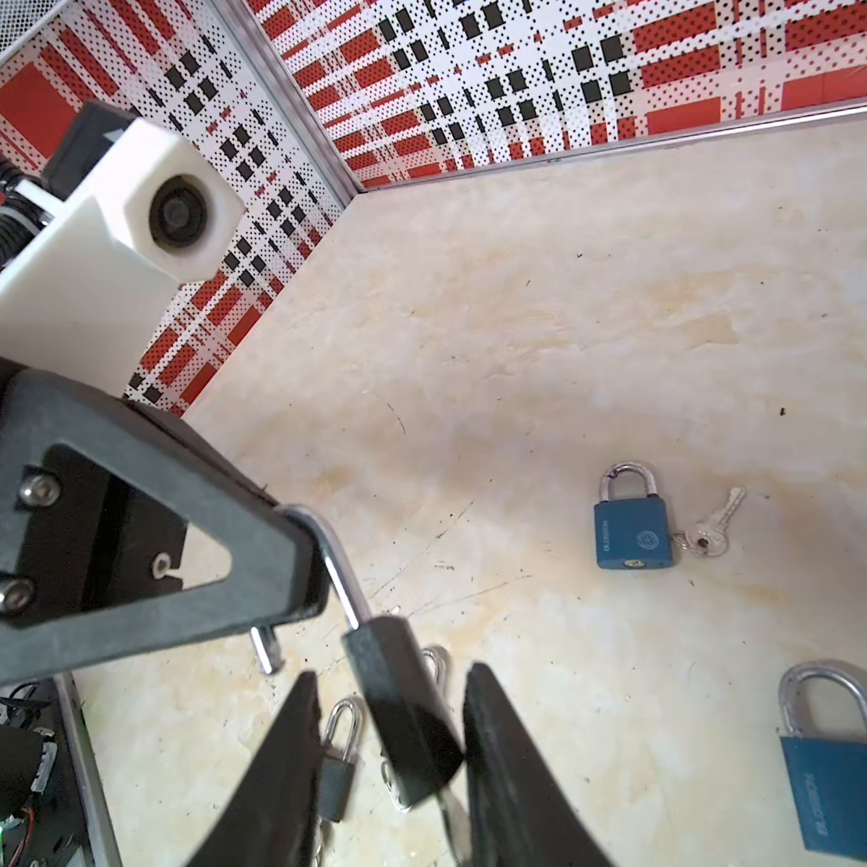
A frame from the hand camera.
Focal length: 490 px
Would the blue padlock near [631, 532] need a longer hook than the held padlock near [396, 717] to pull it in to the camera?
Yes.

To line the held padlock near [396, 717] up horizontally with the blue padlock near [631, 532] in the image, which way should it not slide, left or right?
Left.

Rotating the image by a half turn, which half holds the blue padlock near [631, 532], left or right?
Left.

